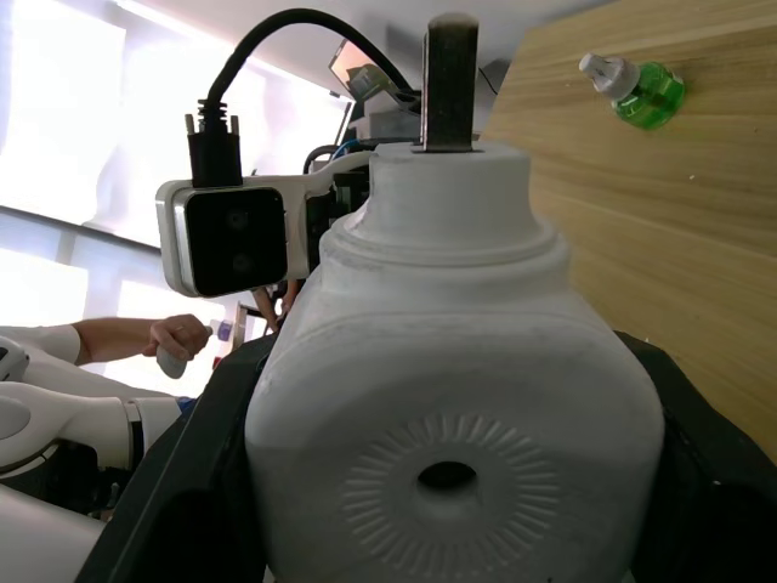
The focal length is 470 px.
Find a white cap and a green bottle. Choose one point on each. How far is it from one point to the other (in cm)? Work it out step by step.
White cap: at (616, 75), depth ≈ 35.5 cm
Green bottle: at (646, 94), depth ≈ 35.7 cm
Gap across the image ≈ 2.8 cm
Depth gap = 35.7 - 35.5 = 0.2 cm
Total distance = √(gap across the image² + depth gap²) = √(2.8² + 0.2²) = 2.8 cm
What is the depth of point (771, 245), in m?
0.258
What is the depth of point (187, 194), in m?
0.164
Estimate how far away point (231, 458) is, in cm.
6.1
